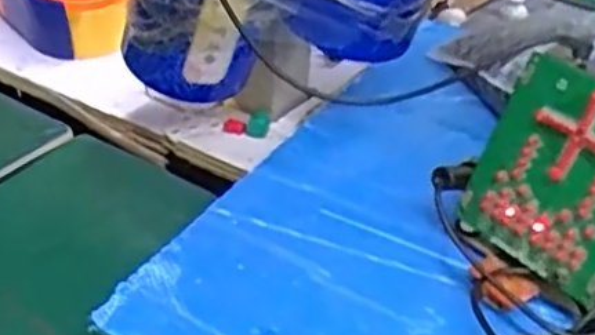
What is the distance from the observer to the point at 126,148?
63.6 cm

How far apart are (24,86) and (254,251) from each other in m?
0.34

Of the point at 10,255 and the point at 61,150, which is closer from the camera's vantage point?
the point at 10,255

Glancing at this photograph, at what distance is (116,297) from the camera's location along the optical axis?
0.45m

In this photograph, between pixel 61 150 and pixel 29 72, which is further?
pixel 29 72

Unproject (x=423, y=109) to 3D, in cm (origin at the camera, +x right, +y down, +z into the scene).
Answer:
(9.0, -4.2, 61.0)

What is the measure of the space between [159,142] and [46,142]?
0.292 feet

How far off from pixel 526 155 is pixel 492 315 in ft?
0.28

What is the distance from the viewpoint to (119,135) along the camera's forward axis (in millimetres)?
639

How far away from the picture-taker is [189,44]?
539 millimetres

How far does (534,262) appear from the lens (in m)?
0.45

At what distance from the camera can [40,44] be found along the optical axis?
80.2cm

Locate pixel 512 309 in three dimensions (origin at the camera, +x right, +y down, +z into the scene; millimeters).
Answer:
(111, 74, 452)

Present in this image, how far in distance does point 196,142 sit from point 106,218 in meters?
0.10

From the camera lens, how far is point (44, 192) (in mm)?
586

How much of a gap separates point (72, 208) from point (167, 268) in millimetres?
141

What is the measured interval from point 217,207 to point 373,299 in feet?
0.38

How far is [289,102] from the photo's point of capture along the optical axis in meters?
0.66

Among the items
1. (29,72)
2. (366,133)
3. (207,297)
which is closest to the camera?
(207,297)

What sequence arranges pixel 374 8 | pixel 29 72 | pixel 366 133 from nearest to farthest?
1. pixel 374 8
2. pixel 366 133
3. pixel 29 72

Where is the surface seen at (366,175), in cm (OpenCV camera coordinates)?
(4.4, 0.5, 54.6)

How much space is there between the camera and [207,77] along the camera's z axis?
1.846 feet

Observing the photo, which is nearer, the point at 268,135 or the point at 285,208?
the point at 285,208
